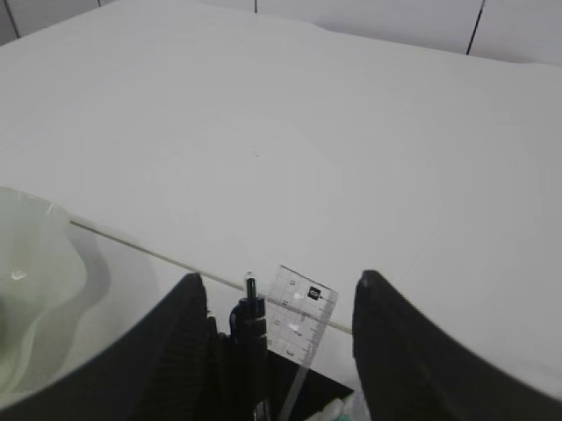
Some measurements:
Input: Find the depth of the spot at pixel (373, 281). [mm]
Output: 108
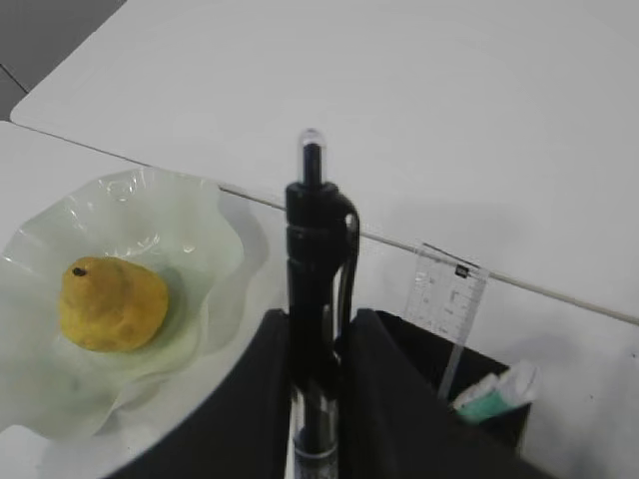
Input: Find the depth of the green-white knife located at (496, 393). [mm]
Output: 191
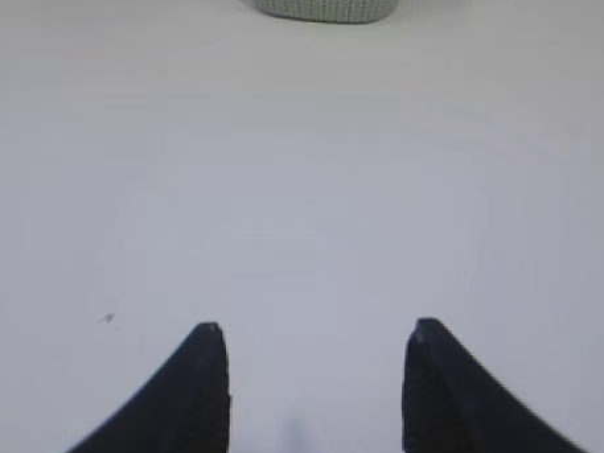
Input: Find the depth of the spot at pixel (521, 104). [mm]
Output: 467
